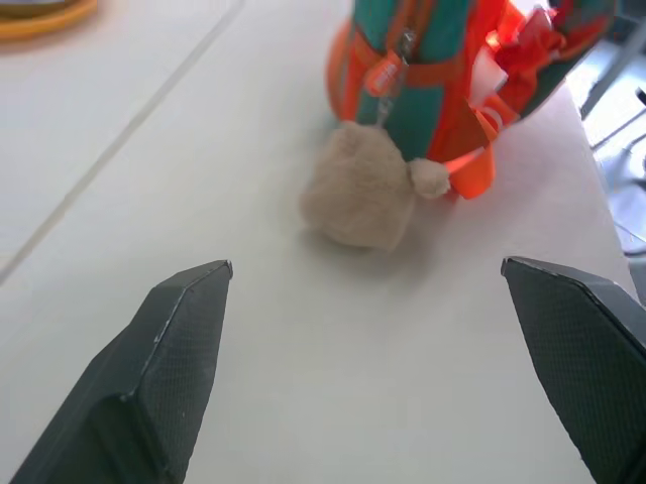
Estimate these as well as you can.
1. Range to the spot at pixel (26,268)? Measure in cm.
24.0 centimeters
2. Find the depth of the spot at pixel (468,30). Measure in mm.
212 millimeters
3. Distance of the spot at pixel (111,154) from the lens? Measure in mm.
301 millimeters
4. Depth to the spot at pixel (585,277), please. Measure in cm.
7.7 centimeters
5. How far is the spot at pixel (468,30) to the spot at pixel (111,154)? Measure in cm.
26.0 centimeters
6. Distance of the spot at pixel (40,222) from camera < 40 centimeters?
yep
